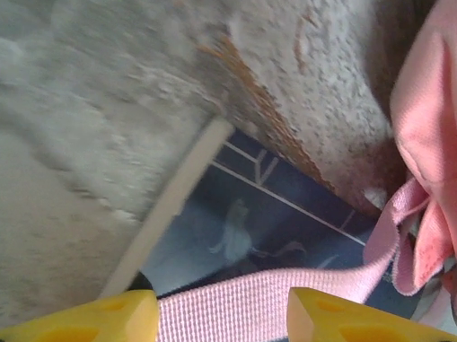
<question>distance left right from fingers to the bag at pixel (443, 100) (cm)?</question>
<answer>To be in line with the bag at pixel (443, 100), the fingertips should slide 5.6cm right.</answer>
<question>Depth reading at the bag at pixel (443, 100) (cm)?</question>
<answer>The camera is separated from the bag at pixel (443, 100) by 8.8cm.</answer>
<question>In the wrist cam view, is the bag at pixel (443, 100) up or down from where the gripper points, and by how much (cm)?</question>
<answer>In the gripper's frame, the bag at pixel (443, 100) sits relative to its pointing line, up or down, at 5.1cm up.</answer>
